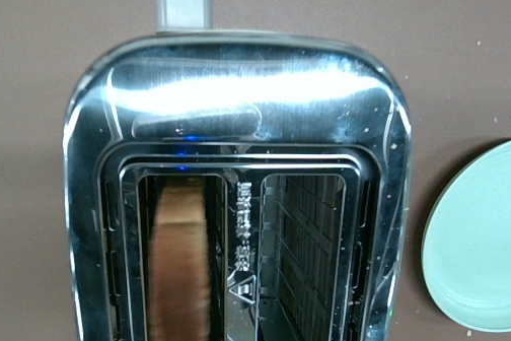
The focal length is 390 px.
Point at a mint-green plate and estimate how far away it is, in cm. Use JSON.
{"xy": [489, 243], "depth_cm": 39.0}
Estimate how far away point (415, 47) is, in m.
0.334
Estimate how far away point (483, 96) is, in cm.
35.2
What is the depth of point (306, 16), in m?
0.318
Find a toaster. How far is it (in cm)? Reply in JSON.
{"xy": [290, 124], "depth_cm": 15.9}
